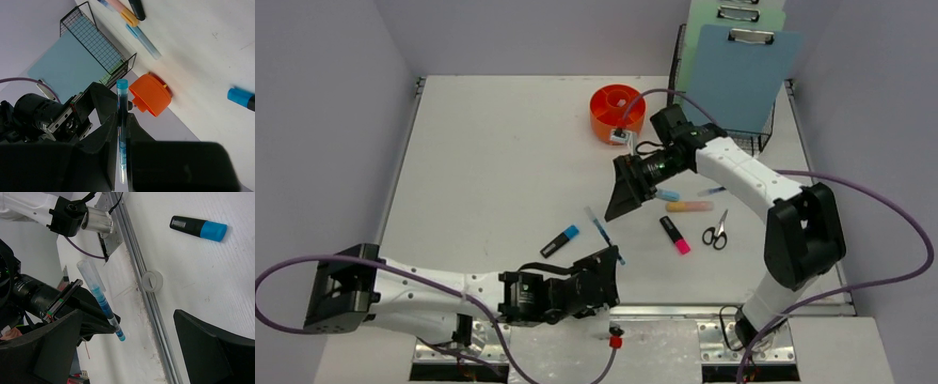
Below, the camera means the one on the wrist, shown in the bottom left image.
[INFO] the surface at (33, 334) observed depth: 9 cm
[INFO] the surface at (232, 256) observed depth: 23 cm
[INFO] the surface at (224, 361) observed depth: 7 cm
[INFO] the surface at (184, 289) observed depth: 30 cm
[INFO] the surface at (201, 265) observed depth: 27 cm
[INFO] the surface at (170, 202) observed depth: 31 cm
